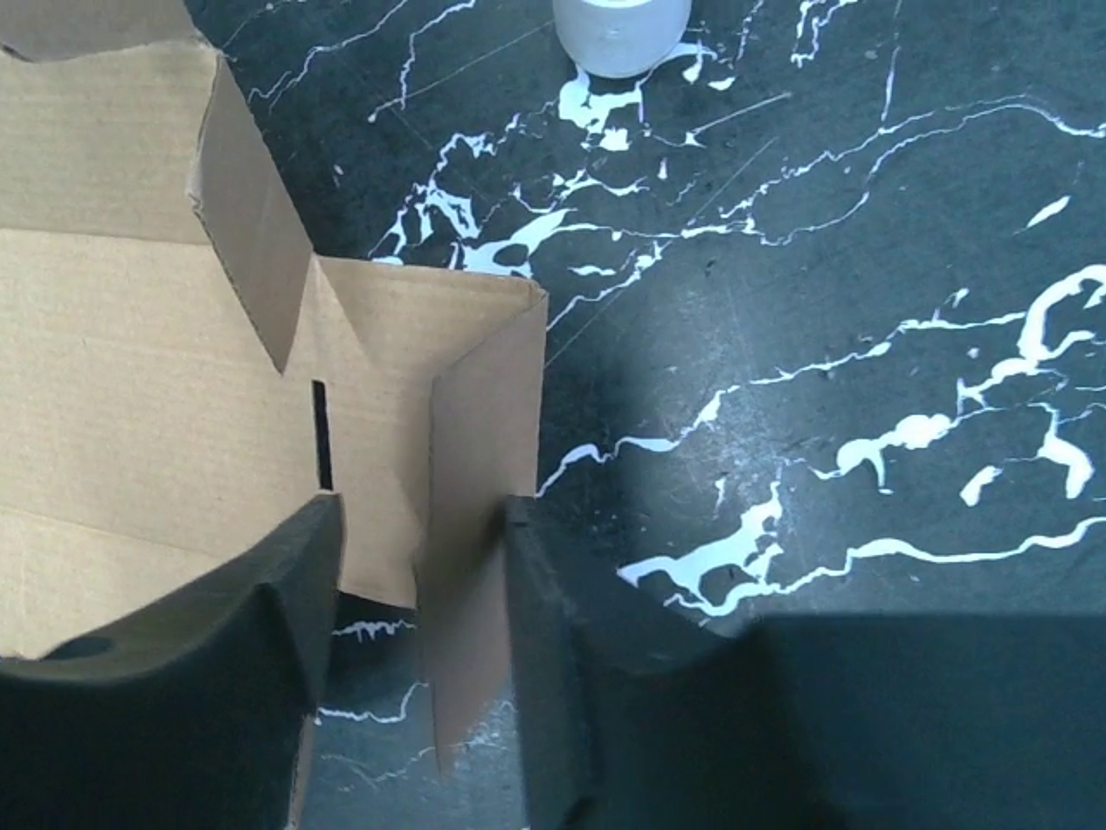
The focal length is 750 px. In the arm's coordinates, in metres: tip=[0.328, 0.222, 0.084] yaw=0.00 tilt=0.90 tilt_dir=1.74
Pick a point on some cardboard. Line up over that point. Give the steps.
Cardboard: at (45, 327)
Where the gripper would land: (474, 485)
Offset right in the picture ≈ -0.117 m
Offset up in the picture ≈ 0.045 m
Picture right, in the arm's axes = (cos(yaw), sin(yaw)) = (cos(0.00), sin(0.00)) = (1.000, 0.000)
Picture up, in the arm's axes = (-sin(yaw), cos(yaw)) = (0.000, 1.000)
Move = offset right · picture right + offset up · picture up = -0.117 · (1.000, 0.000) + 0.045 · (0.000, 1.000) = (-0.117, 0.045) m
Goal = tip + move = (0.328, 0.222) + (-0.117, 0.045) = (0.211, 0.267) m
Distance to move = √((-0.117)² + 0.045²) = 0.125 m
Lined up before the move (within 0.02 m)? 0.125 ≥ 0.02, so no
